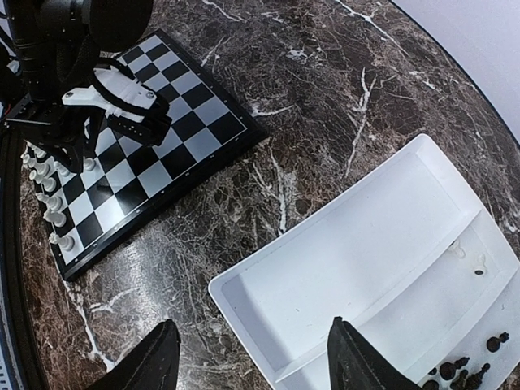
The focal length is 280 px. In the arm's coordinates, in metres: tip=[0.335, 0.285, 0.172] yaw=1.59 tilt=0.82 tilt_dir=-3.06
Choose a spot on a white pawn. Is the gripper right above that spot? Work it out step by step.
White pawn: at (57, 218)
Where the gripper would land: (266, 313)
Offset right in the picture ≈ -0.237 m
Offset up in the picture ≈ 0.088 m
Picture right, in the arm's axes = (cos(yaw), sin(yaw)) = (cos(1.59), sin(1.59)) = (-0.019, 1.000)
Picture up, in the arm's axes = (-sin(yaw), cos(yaw)) = (-1.000, -0.019)
Move = offset right × picture right + offset up × picture up = -0.237 × (-0.019, 1.000) + 0.088 × (-1.000, -0.019) = (-0.083, -0.239) m
New position = tip + move = (0.335, 0.285) + (-0.083, -0.239) = (0.252, 0.046) m
Distance to move = √((-0.083)² + (-0.239)²) = 0.253 m
Lined up (within 0.02 m)? 0.253 ≥ 0.02, so no
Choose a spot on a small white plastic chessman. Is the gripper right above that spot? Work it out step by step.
Small white plastic chessman: at (66, 243)
Where the gripper would land: (266, 313)
Offset right in the picture ≈ -0.220 m
Offset up in the picture ≈ 0.060 m
Picture right, in the arm's axes = (cos(yaw), sin(yaw)) = (cos(1.59), sin(1.59)) = (-0.019, 1.000)
Picture up, in the arm's axes = (-sin(yaw), cos(yaw)) = (-1.000, -0.019)
Move = offset right × picture right + offset up × picture up = -0.220 × (-0.019, 1.000) + 0.060 × (-1.000, -0.019) = (-0.056, -0.221) m
New position = tip + move = (0.335, 0.285) + (-0.056, -0.221) = (0.279, 0.064) m
Distance to move = √((-0.056)² + (-0.221)²) = 0.228 m
Lined up (within 0.02 m)? 0.228 ≥ 0.02, so no
